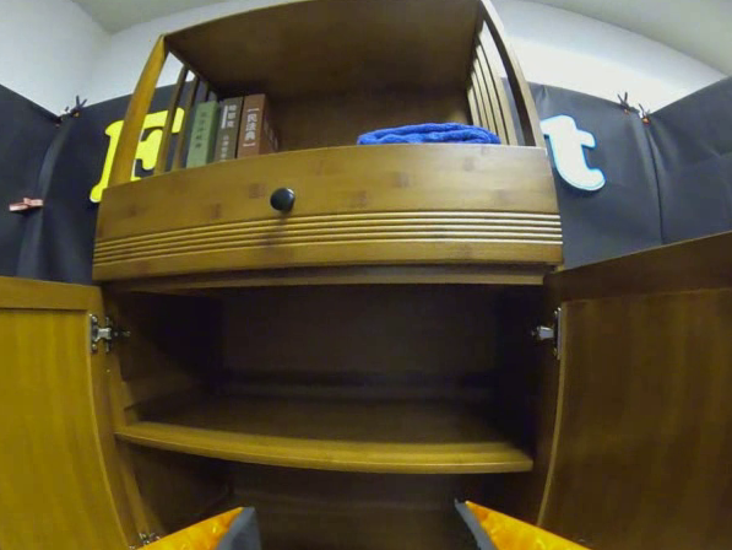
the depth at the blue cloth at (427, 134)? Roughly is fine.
0.51 m
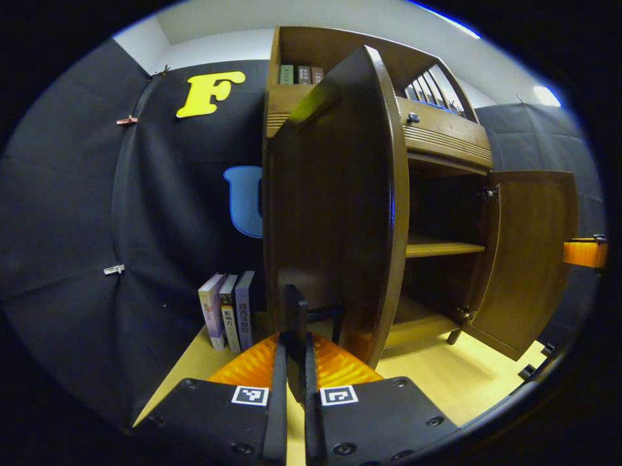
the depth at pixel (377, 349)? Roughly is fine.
0.11 m
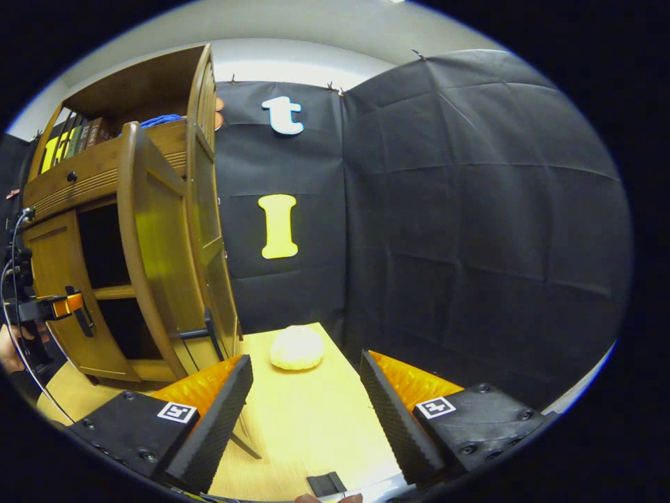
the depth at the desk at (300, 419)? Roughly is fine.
0.39 m
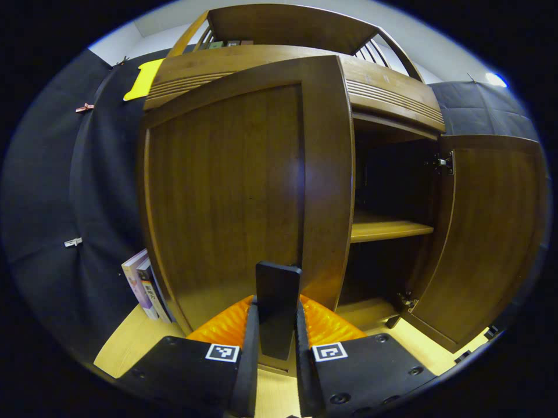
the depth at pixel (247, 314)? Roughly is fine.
0.10 m
